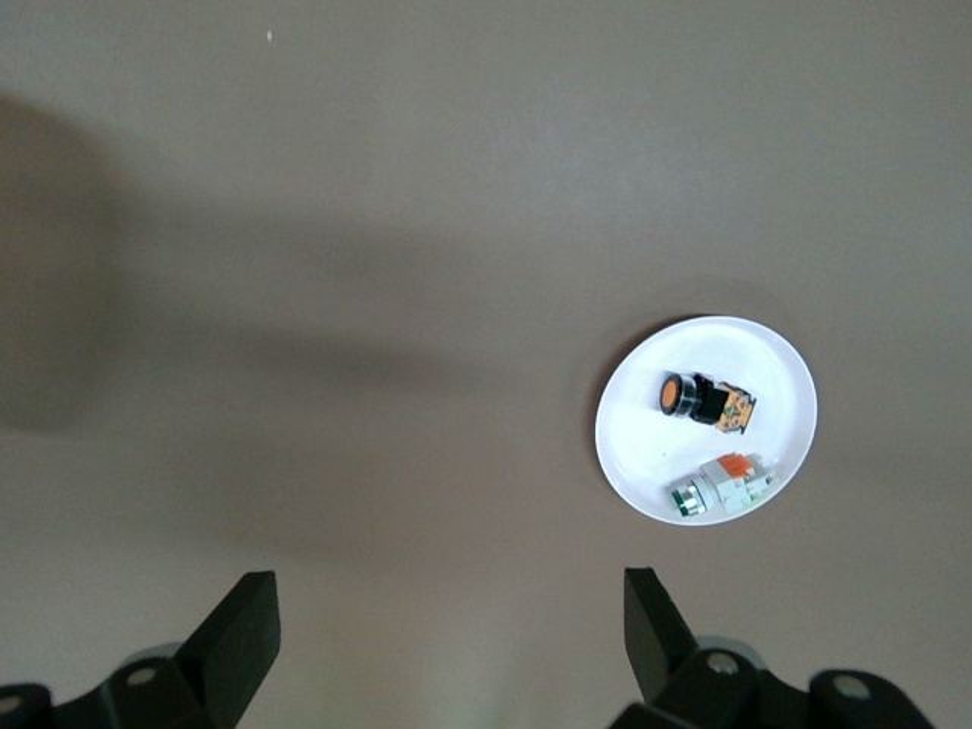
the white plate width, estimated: 0.181 m
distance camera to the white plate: 0.505 m
